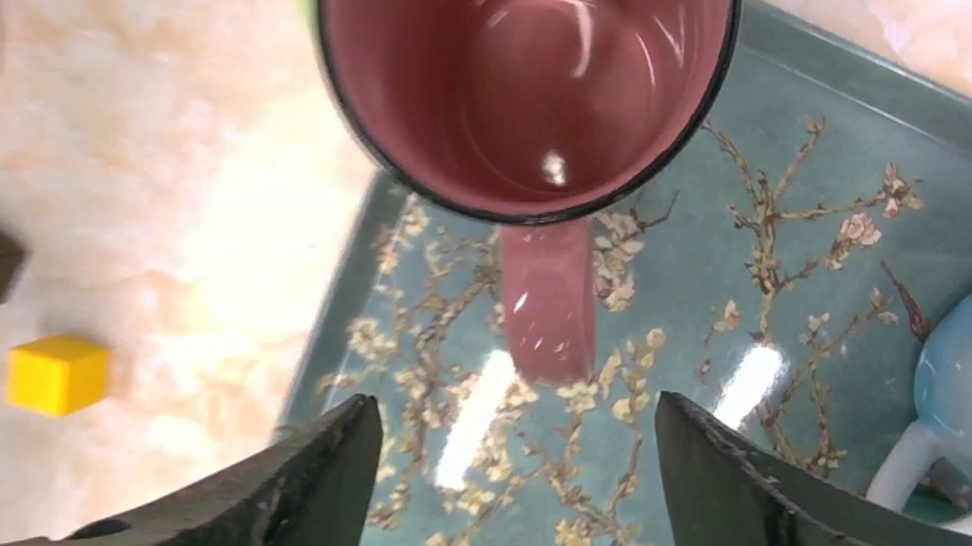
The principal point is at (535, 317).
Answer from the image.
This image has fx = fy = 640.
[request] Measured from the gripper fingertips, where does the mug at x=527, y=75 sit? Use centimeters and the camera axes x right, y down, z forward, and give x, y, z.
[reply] 0.1, -11.0, 8.6
